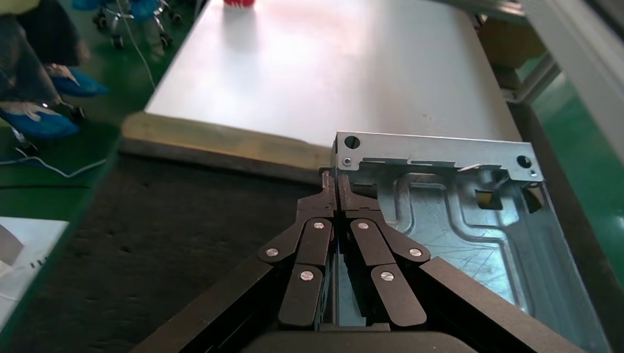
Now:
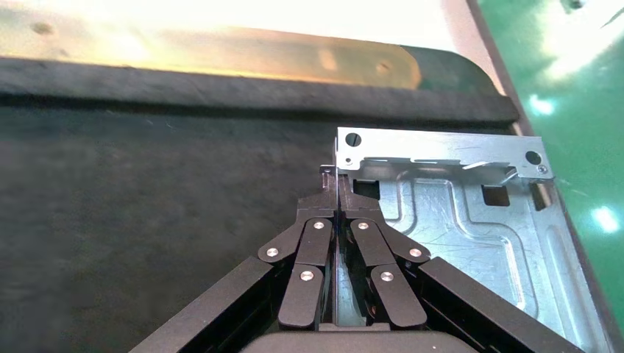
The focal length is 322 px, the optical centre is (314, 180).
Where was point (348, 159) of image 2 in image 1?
moved
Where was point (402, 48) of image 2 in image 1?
hidden
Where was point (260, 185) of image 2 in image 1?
hidden
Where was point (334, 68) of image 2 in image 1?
hidden
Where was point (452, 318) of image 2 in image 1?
on the gripper
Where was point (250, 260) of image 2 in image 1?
on the gripper
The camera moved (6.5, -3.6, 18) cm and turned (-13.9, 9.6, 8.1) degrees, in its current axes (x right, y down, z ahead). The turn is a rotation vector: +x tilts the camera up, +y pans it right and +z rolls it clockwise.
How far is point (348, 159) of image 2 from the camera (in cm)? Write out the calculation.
Same point in image 1: it moved, so can't triangulate
Depth by eye ≈ 16.1 cm
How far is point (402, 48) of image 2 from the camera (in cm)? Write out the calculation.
Same point in image 1: hidden, so can't triangulate
Depth by eye ≈ 23.2 cm
